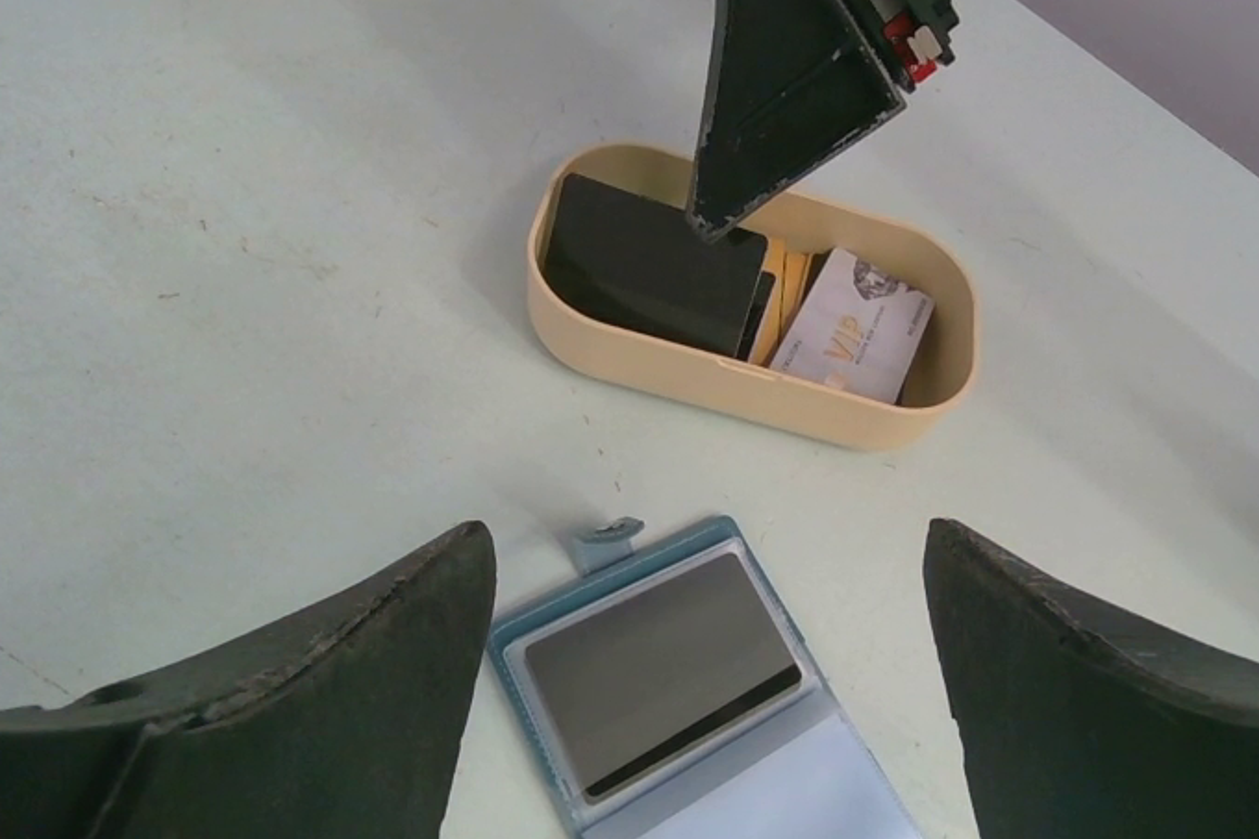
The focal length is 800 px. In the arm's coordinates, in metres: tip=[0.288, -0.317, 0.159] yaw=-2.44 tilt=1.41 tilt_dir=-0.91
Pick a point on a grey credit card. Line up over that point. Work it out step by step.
Grey credit card: pixel (660, 671)
Going straight down, the gripper lands at: (617, 699)
Gap right in the image: about 0.015 m
Gap up in the image: about 0.010 m
Image right, in the arm's axes = (cos(yaw), sin(yaw)) = (cos(-2.44), sin(-2.44)) = (-0.764, -0.645)
Image up, in the arm's axes = (-sin(yaw), cos(yaw)) = (0.645, -0.764)
Move = gap right * image right + gap up * image up = 0.015 * (-0.764, -0.645) + 0.010 * (0.645, -0.764) = (-0.005, -0.017) m
Goal = tip + move = (0.288, -0.317) + (-0.005, -0.017) = (0.283, -0.334) m
Length of the move = sqrt((-0.005)^2 + (-0.017)^2) = 0.018 m
Lined up to begin with (within 0.02 m)? 0.018 < 0.02, so yes
